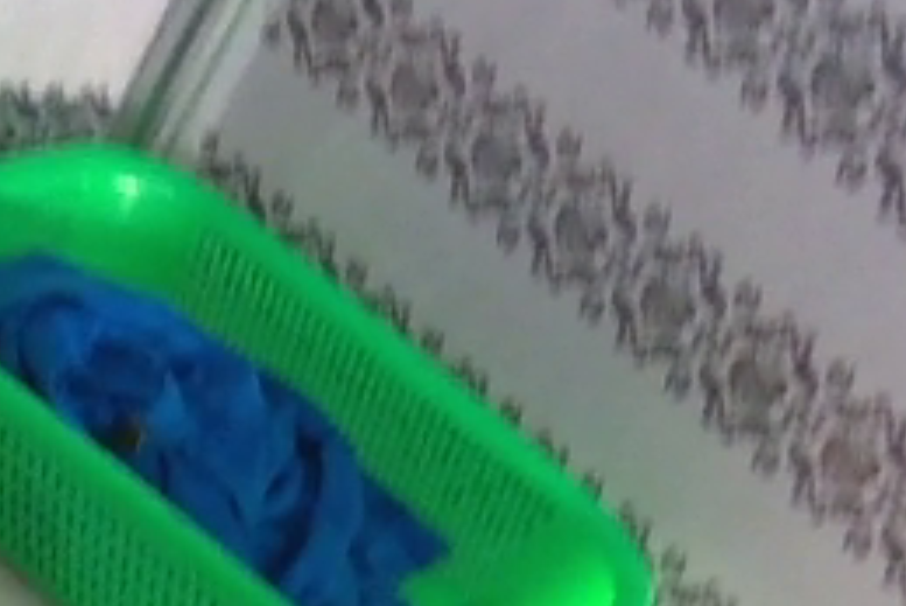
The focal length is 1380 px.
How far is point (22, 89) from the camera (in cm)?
71.1
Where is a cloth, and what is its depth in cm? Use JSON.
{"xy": [211, 429], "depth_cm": 62.4}
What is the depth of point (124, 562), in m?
0.549
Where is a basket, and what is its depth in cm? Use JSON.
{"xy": [536, 597], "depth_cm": 72.6}
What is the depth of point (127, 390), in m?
0.585
